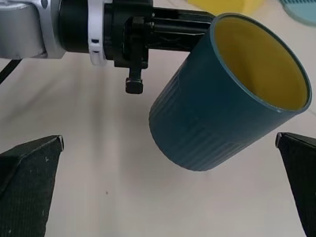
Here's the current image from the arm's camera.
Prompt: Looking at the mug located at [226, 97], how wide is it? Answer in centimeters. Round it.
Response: 7

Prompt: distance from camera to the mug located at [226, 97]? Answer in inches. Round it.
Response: 7

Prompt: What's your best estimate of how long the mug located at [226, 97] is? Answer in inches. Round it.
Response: 4

